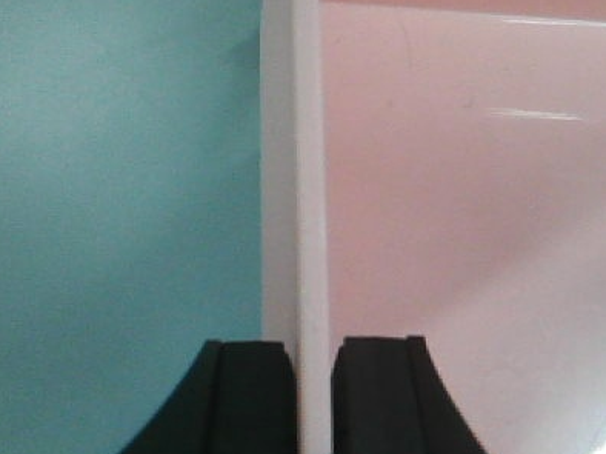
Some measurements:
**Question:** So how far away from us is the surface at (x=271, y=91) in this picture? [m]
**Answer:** 0.188 meters

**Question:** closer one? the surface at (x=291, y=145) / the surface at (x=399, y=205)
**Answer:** the surface at (x=291, y=145)

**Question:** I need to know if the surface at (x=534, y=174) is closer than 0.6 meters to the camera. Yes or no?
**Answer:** yes

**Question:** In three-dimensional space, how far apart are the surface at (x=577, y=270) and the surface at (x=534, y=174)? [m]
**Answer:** 0.036 meters

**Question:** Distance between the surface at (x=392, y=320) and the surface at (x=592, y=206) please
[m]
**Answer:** 0.079 meters

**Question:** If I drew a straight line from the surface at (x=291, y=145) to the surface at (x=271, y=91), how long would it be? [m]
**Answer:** 0.065 meters

